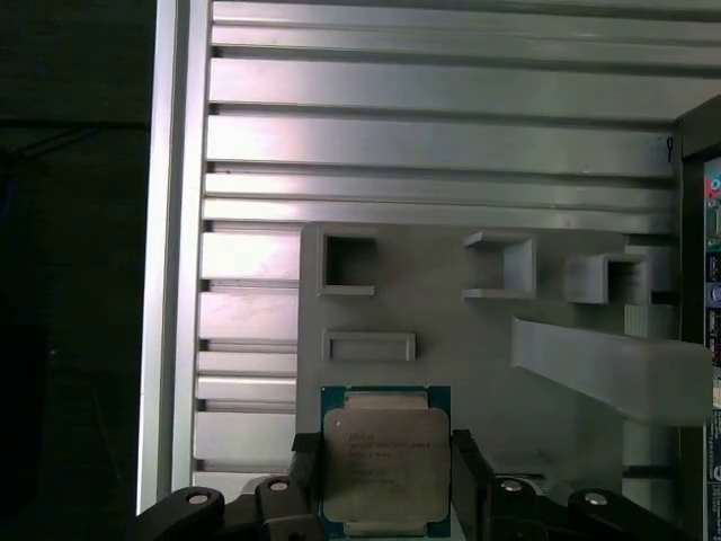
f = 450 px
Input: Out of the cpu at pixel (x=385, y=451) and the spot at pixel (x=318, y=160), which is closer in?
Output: cpu at pixel (x=385, y=451)
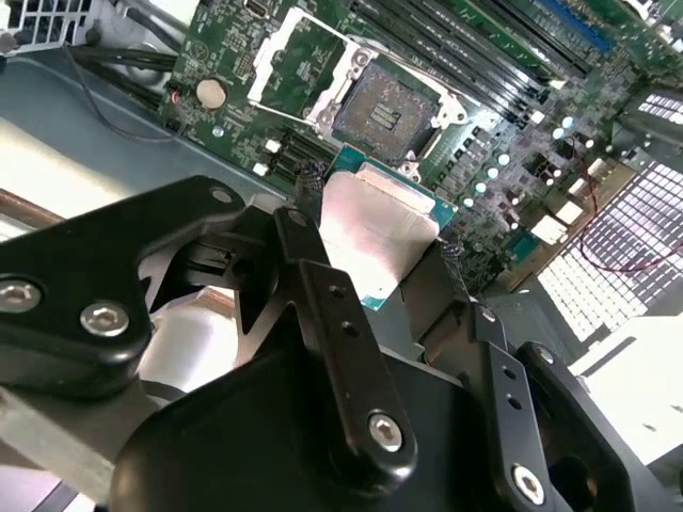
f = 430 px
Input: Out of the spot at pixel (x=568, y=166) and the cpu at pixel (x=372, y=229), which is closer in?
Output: cpu at pixel (x=372, y=229)
